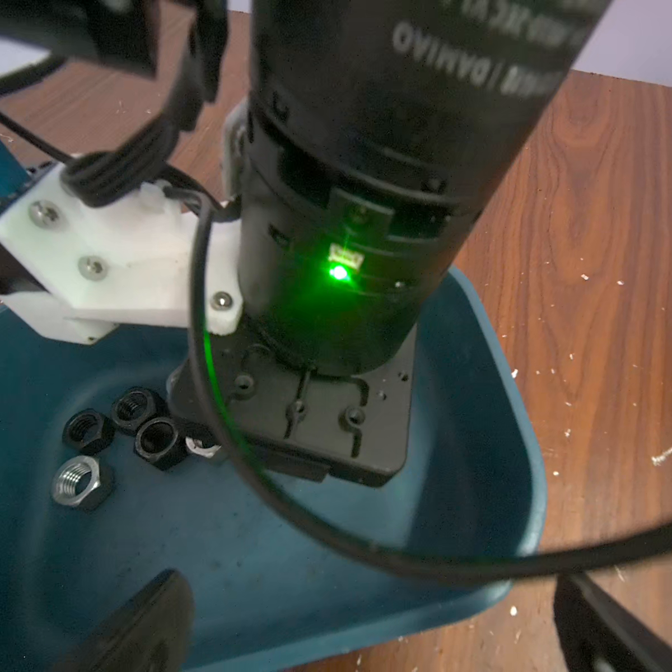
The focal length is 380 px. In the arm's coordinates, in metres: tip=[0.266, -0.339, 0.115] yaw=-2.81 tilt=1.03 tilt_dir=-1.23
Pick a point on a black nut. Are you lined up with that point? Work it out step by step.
Black nut: at (88, 430)
Spot straight below the gripper: (370, 598)
Error right in the image: about -0.158 m
Error up in the image: about 0.077 m
Image right, in the arm's axes = (cos(yaw), sin(yaw)) = (cos(-2.81), sin(-2.81)) = (-0.946, -0.326)
Image up, in the arm's axes = (-sin(yaw), cos(yaw)) = (0.326, -0.946)
Move = error right * image right + error up * image up = -0.158 * (-0.946, -0.326) + 0.077 * (0.326, -0.946) = (0.175, -0.021) m
Target = tip + move = (0.266, -0.339) + (0.175, -0.021) = (0.441, -0.360) m
Length of the move = sqrt(0.175^2 + (-0.021)^2) = 0.176 m
Lined up (within 0.02 m)? 0.176 >= 0.02, so no
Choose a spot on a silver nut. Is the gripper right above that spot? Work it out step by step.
Silver nut: at (77, 493)
Spot straight below the gripper: (370, 598)
Error right in the image: about -0.153 m
Error up in the image: about 0.045 m
Image right, in the arm's axes = (cos(yaw), sin(yaw)) = (cos(-2.81), sin(-2.81)) = (-0.946, -0.326)
Image up, in the arm's axes = (-sin(yaw), cos(yaw)) = (0.326, -0.946)
Move = error right * image right + error up * image up = -0.153 * (-0.946, -0.326) + 0.045 * (0.326, -0.946) = (0.159, 0.007) m
Target = tip + move = (0.266, -0.339) + (0.159, 0.007) = (0.425, -0.332) m
Length of the move = sqrt(0.159^2 + 0.007^2) = 0.159 m
Lined up (within 0.02 m)? 0.159 >= 0.02, so no
